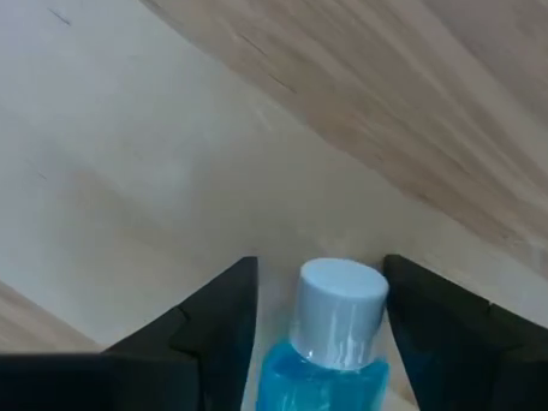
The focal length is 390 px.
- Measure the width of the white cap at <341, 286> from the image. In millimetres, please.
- 21 millimetres
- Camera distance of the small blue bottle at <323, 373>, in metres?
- 0.099 metres
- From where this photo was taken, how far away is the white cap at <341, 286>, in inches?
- 3.8 inches
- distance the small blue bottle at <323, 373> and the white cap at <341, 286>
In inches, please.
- 0.9 inches
